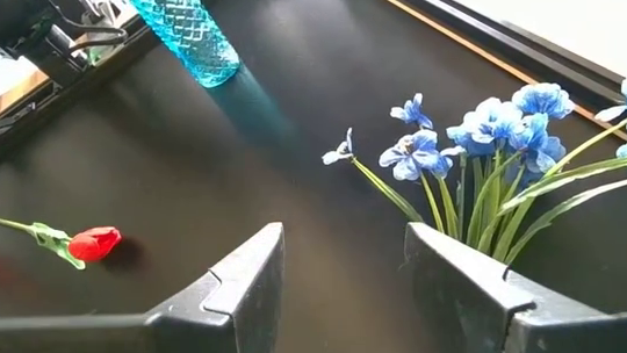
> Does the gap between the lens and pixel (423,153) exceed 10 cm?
yes
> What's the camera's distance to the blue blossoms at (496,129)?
approx. 22.0 cm
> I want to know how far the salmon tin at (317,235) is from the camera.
I can't see the salmon tin here.
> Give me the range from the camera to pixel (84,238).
approx. 32.4 cm
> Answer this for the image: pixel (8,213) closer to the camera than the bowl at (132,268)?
I can't find the bowl in this picture.
